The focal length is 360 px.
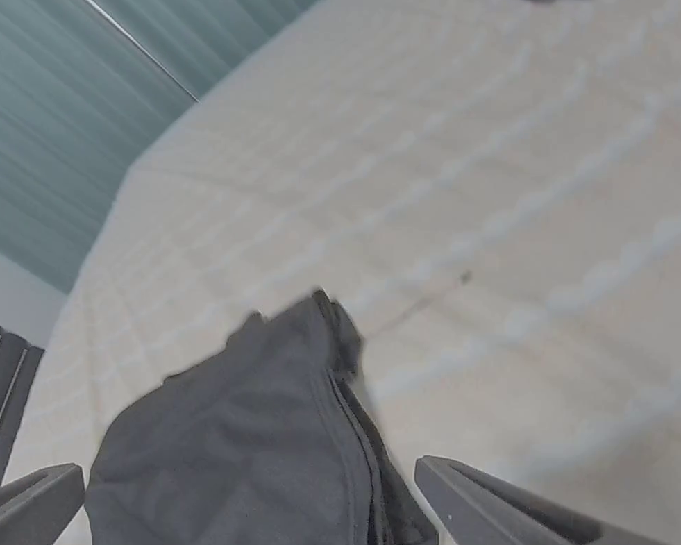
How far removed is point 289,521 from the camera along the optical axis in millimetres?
185

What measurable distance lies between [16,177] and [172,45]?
1143 millimetres

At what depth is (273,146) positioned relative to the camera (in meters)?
0.535

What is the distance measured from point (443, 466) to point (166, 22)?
1.690 m

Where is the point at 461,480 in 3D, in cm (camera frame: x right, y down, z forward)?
(3.1, 4.7, 7.8)

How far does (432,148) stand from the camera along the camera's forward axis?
33.9cm

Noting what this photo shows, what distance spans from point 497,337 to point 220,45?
5.207 feet

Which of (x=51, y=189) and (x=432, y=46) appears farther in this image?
(x=51, y=189)

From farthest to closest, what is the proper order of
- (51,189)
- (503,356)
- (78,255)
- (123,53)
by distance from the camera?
(78,255)
(51,189)
(123,53)
(503,356)

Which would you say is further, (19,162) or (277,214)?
(19,162)

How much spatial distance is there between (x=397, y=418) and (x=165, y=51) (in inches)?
64.91

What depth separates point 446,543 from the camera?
0.160 metres

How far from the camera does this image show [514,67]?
0.336 meters

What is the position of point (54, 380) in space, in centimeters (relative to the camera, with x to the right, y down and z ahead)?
(-53.0, 20.8, 51.9)

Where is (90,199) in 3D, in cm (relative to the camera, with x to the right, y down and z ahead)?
(-133.8, -42.3, 163.3)

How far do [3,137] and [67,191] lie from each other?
0.460 m

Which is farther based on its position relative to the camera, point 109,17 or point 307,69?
point 109,17

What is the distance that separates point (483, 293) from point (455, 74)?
10.87 inches

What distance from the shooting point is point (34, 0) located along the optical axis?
0.907m

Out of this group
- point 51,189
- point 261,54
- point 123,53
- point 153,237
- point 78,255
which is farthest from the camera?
point 78,255

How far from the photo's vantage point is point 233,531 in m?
0.194

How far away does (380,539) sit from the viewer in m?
0.161

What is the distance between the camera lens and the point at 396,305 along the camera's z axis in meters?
0.267
